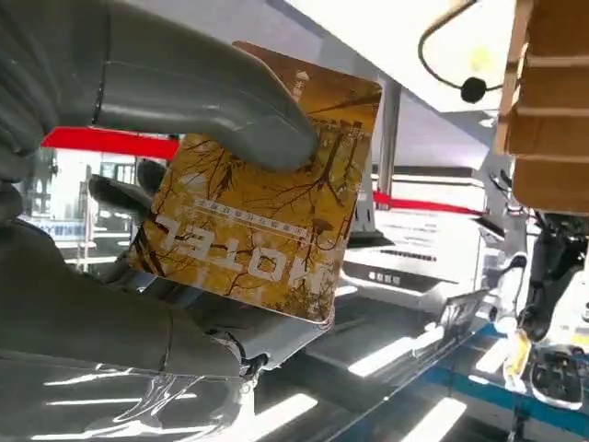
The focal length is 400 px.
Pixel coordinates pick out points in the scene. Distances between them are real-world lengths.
Let me check the distance from the spot at (518, 325) to the spot at (538, 21). Answer in a sentence.
As the crow flies, the spot at (518, 325) to the spot at (538, 21) is 202.2cm.
Depth to the spot at (567, 61), please. Answer in a sentence.
Measured from the camera, the spot at (567, 61) is 11.1cm away.
Estimate depth: the spot at (120, 138). Answer in a sentence.
The estimated depth of the spot at (120, 138) from the camera is 87.1cm.
How do the spot at (518, 325) and the spot at (538, 21) compare, which is closer to the camera? Answer in a sentence.
Between the spot at (518, 325) and the spot at (538, 21), the one closer to the camera is the spot at (538, 21).
How much distance separates the camera from the spot at (531, 63)? Answer in a sentence.
The camera sees the spot at (531, 63) at a depth of 11.5cm.
